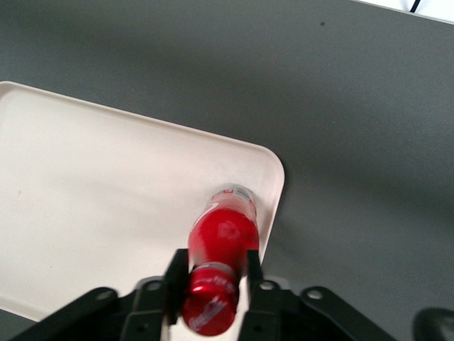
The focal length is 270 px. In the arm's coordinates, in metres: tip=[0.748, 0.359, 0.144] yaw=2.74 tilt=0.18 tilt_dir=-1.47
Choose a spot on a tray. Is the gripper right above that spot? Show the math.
Tray: pixel (86, 206)
Where the gripper would land: (213, 264)
Gap right in the picture ≈ -0.173 m
Gap up in the picture ≈ 0.020 m
Picture right, in the arm's axes = (cos(yaw), sin(yaw)) = (cos(2.74), sin(2.74)) = (-0.920, 0.391)
Picture up, in the arm's axes = (-sin(yaw), cos(yaw)) = (-0.391, -0.920)
Move = gap right × picture right + gap up × picture up = -0.173 × (-0.920, 0.391) + 0.020 × (-0.391, -0.920) = (0.151, -0.086) m
Target = tip + move = (0.748, 0.359) + (0.151, -0.086) = (0.899, 0.273) m
Length of the move = √(0.151² + (-0.086)²) = 0.174 m
Lined up (within 0.02 m)? 0.174 ≥ 0.02, so no
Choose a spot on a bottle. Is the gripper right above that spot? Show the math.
Bottle: pixel (220, 239)
Where the gripper would land: (213, 264)
Gap right in the picture ≈ 0.006 m
Gap up in the picture ≈ 0.014 m
Picture right, in the arm's axes = (cos(yaw), sin(yaw)) = (cos(2.74), sin(2.74)) = (-0.920, 0.391)
Picture up, in the arm's axes = (-sin(yaw), cos(yaw)) = (-0.391, -0.920)
Move = gap right × picture right + gap up × picture up = 0.006 × (-0.920, 0.391) + 0.014 × (-0.391, -0.920) = (-0.011, -0.011) m
Target = tip + move = (0.748, 0.359) + (-0.011, -0.011) = (0.737, 0.348) m
Length of the move = √((-0.011)² + (-0.011)²) = 0.016 m
Lined up (within 0.02 m)? 0.016 < 0.02, so yes
